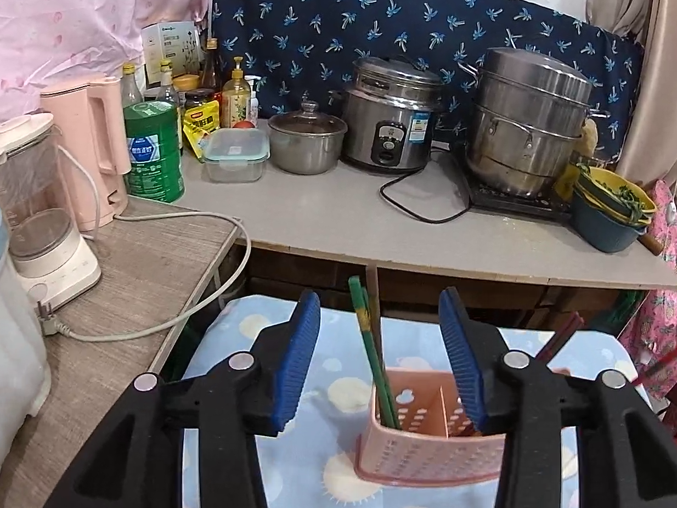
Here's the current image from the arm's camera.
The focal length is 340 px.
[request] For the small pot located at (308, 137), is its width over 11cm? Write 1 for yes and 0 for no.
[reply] 1
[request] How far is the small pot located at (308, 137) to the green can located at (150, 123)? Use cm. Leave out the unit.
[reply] 34.2
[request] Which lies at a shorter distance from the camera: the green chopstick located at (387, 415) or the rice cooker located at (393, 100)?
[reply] green chopstick
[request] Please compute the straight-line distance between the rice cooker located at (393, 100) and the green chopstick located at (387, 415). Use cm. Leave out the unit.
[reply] 64.1
